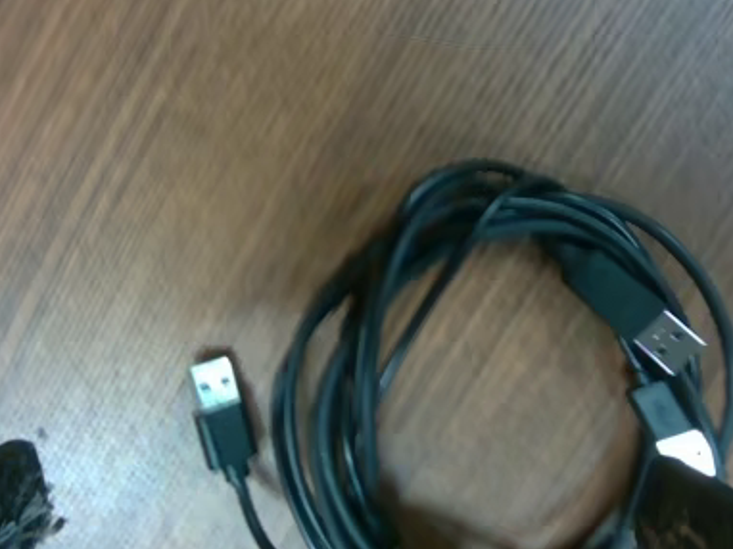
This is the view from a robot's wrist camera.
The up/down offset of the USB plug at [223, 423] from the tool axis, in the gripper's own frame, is 5 cm down.
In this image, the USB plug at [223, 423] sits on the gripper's left.
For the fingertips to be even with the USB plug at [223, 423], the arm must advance 7 cm.
